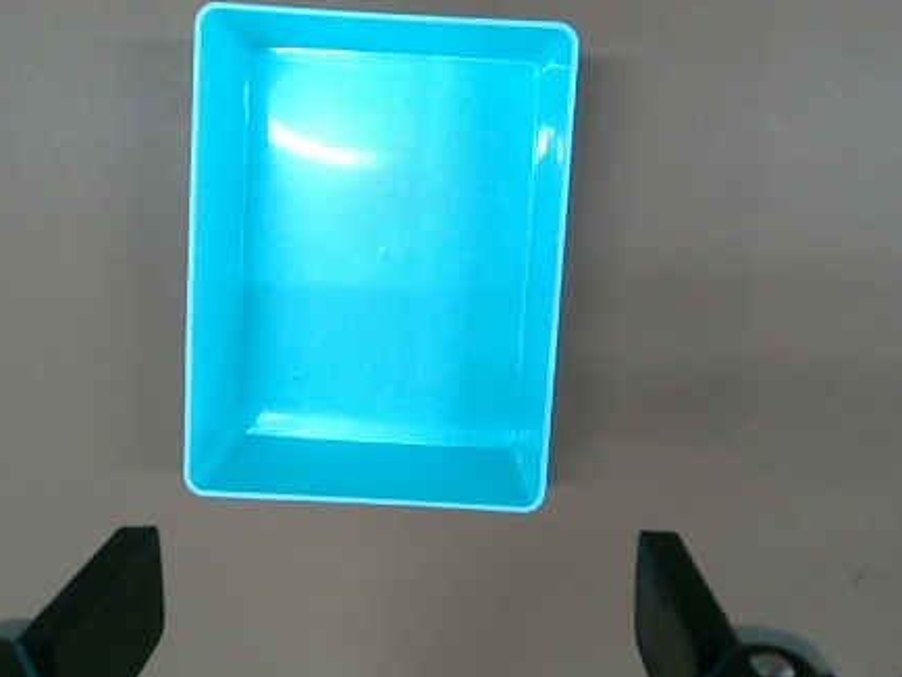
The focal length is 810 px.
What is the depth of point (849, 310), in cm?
63.2
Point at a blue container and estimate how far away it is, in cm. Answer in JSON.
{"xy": [385, 154], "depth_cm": 61.1}
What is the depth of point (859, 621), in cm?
66.0
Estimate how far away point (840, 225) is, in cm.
62.5
